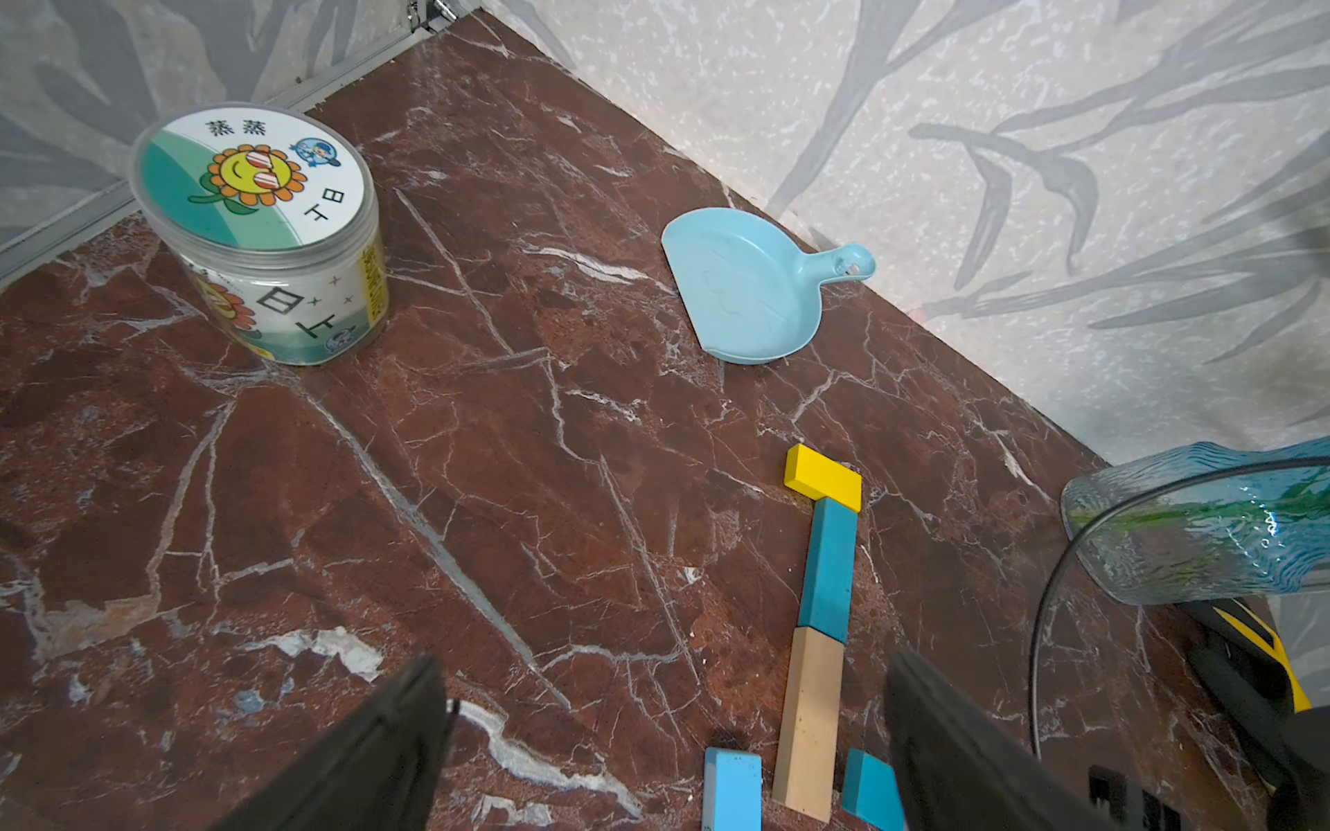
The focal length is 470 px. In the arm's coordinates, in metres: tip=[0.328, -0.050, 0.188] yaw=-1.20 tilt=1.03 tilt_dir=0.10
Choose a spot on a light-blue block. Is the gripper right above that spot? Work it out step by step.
Light-blue block: pixel (731, 791)
Going straight down, the gripper lands at: (521, 681)
Error right in the image ~ 0.113 m
Error up in the image ~ -0.048 m
Image right, in the arm's axes = (cos(yaw), sin(yaw)) = (cos(-1.20), sin(-1.20)) = (0.362, -0.932)
Image up, in the arm's axes = (-sin(yaw), cos(yaw)) = (0.932, 0.362)
Move = error right * image right + error up * image up = 0.113 * (0.362, -0.932) + (-0.048) * (0.932, 0.362) = (-0.004, -0.123) m
New position = tip + move = (0.328, -0.050) + (-0.004, -0.123) = (0.324, -0.173) m
Distance to move = sqrt((-0.004)**2 + (-0.123)**2) = 0.123 m
Lined up (within 0.02 m)? 0.123 >= 0.02, so no
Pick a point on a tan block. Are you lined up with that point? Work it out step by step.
Tan block: pixel (805, 754)
Going straight down, the gripper lands at: (521, 681)
Error right in the image ~ 0.162 m
Error up in the image ~ -0.035 m
Image right, in the arm's axes = (cos(yaw), sin(yaw)) = (cos(-1.20), sin(-1.20)) = (0.362, -0.932)
Image up, in the arm's axes = (-sin(yaw), cos(yaw)) = (0.932, 0.362)
Move = error right * image right + error up * image up = 0.162 * (0.362, -0.932) + (-0.035) * (0.932, 0.362) = (0.026, -0.164) m
New position = tip + move = (0.328, -0.050) + (0.026, -0.164) = (0.354, -0.214) m
Distance to move = sqrt(0.026**2 + (-0.164)**2) = 0.166 m
Lined up (within 0.02 m)? 0.166 >= 0.02, so no
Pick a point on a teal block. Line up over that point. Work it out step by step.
Teal block: pixel (870, 798)
Going straight down, the gripper lands at: (521, 681)
Error right in the image ~ 0.200 m
Error up in the image ~ -0.056 m
Image right, in the arm's axes = (cos(yaw), sin(yaw)) = (cos(-1.20), sin(-1.20)) = (0.362, -0.932)
Image up, in the arm's axes = (-sin(yaw), cos(yaw)) = (0.932, 0.362)
Move = error right * image right + error up * image up = 0.200 * (0.362, -0.932) + (-0.056) * (0.932, 0.362) = (0.020, -0.207) m
New position = tip + move = (0.328, -0.050) + (0.020, -0.207) = (0.348, -0.257) m
Distance to move = sqrt(0.020**2 + (-0.207)**2) = 0.208 m
Lined up before the move (within 0.02 m)? 0.208 >= 0.02, so no
